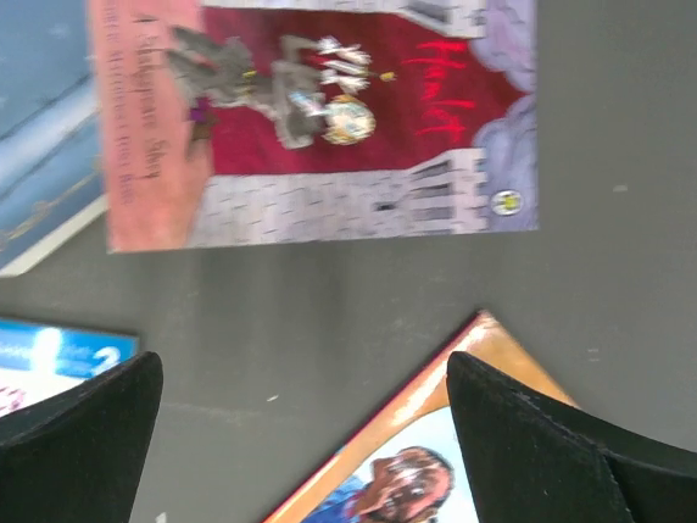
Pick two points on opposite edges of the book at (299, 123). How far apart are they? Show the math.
True span ≈ 19.8 cm
Edge pixels: (102, 125), (535, 121)
Span in the image = √((535 − 102)² + (125 − 121)²) = 433 px
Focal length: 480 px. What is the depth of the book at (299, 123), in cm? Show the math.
Distance from the camera = focal length × true span ÷ span in the image = 480 × 19.8 ÷ 433 = 21.9 cm
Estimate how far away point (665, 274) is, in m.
0.24
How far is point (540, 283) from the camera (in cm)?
24.3
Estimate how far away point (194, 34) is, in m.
0.20
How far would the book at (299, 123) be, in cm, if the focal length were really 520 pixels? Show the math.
Distance from the camera = focal length × true span ÷ span in the image = 520 × 19.8 ÷ 433 = 23.8 cm
